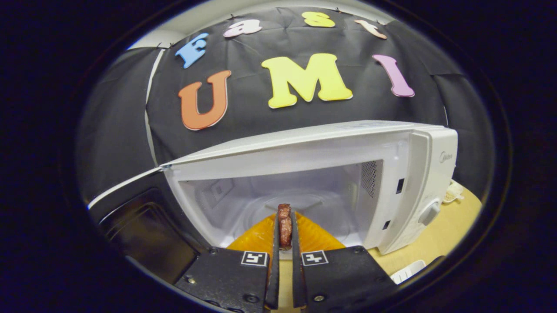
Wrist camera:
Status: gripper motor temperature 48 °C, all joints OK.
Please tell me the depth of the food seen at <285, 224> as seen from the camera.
11.6 cm

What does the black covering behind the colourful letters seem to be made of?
It seems to be made of fabric.

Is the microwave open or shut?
The microwave is open.

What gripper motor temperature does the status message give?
The gripper motor temperature is 48 °C.

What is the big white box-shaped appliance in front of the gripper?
A microwave oven

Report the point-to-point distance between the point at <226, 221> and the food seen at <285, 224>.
22.3 cm

